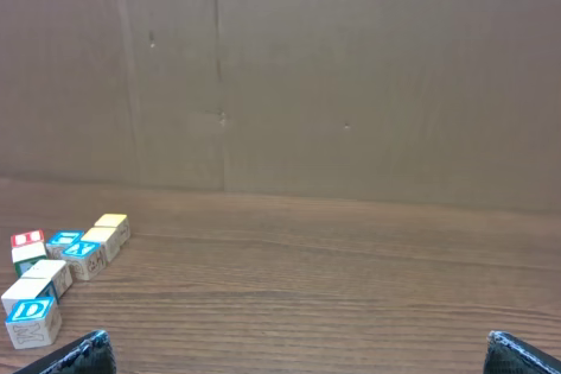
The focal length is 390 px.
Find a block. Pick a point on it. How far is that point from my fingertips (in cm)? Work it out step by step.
Where the fingertips would meet: at (295, 353), depth ≈ 9.5 cm
Block: at (34, 321), depth ≈ 31.8 cm
Forward = object depth - fingertip depth = 31.8 - 9.5 = 22.3 cm
Right of the fingertips ≈ -21.8 cm
Down from the fingertips ≈ 5.6 cm
Distance = √(forward² + right² + down²) = √(22.3² + (-21.8)² + 5.6²) = 31.7 cm
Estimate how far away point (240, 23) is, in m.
0.538
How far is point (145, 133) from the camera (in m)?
0.620
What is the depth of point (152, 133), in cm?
61.9
